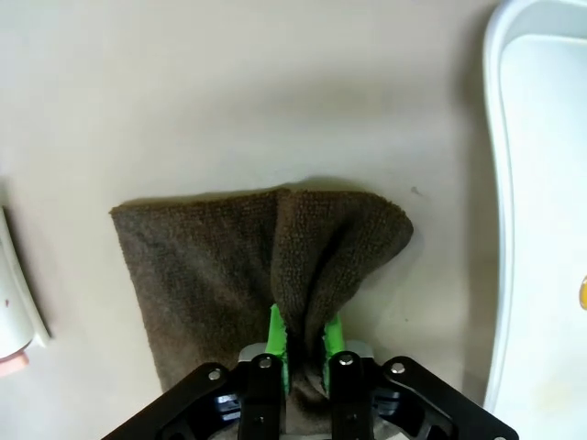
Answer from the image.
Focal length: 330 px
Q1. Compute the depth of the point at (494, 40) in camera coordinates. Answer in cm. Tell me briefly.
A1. Somewhere near 9.3 centimetres.

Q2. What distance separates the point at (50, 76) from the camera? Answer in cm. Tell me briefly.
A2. Depth: 14.4 centimetres.

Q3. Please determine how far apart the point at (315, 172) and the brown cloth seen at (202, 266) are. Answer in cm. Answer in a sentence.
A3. They're about 6.4 centimetres apart.

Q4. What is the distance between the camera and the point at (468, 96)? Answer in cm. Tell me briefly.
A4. Around 12.5 centimetres.

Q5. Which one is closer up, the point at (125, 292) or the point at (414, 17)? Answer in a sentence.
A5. The point at (414, 17) sits closer.

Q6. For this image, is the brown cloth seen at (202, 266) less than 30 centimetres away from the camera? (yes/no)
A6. yes

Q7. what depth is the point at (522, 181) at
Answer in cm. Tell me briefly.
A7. Close to 12.8 centimetres.

